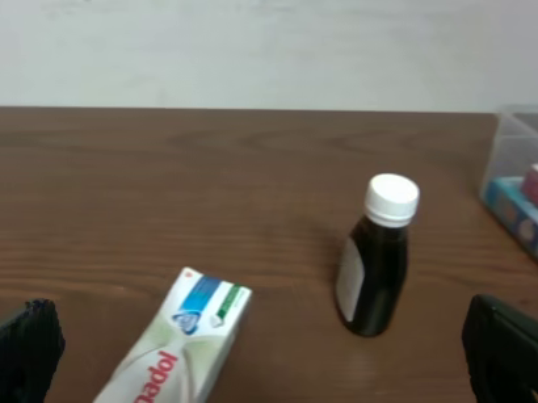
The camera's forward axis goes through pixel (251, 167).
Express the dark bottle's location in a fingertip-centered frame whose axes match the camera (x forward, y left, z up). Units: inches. (6.8, -3.0, -1.1)
